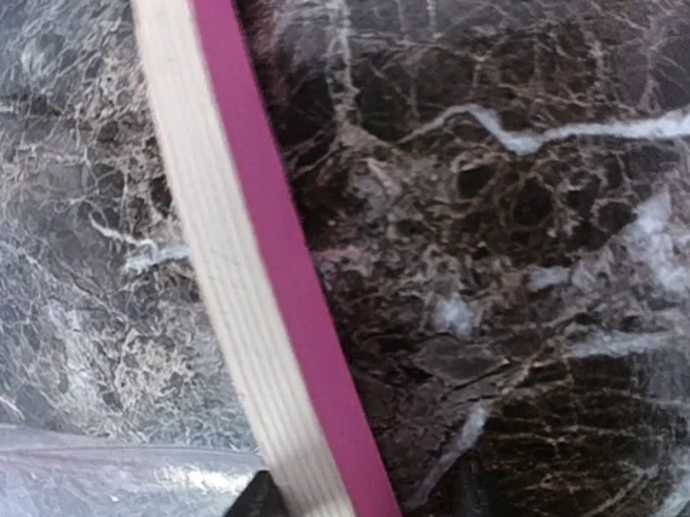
[request] How far away does pixel x=495, y=103 sit from the point where this was shot?
[a] 18.5 centimetres [b] 8.6 centimetres
[reply] [b]
[request] How far away does pixel x=71, y=90 sit from the point where this was shot?
[a] 7.2 centimetres [b] 12.3 centimetres [c] 4.2 centimetres
[reply] [b]
[request] How far away does pixel x=579, y=392 sit from the point where this was shot?
[a] 21.8 centimetres [b] 34.7 centimetres [c] 8.6 centimetres [d] 13.7 centimetres
[reply] [c]
[request] How far away does pixel x=642, y=221 sit from the point where this was shot?
[a] 1.9 centimetres [b] 7.9 centimetres [c] 3.8 centimetres [d] 0.9 centimetres
[reply] [b]
[request] How far away does pixel x=649, y=410 sit from the point where this was shot?
[a] 8.2 centimetres [b] 5.7 centimetres
[reply] [a]
[request] How far away does pixel x=277, y=188 sit from the point where this was shot?
[a] 9.4 centimetres [b] 4.8 centimetres
[reply] [a]
[request] I'd like the distance from the camera to pixel x=505, y=131.
[a] 8.6 centimetres [b] 3.3 centimetres [c] 5.3 centimetres
[reply] [a]
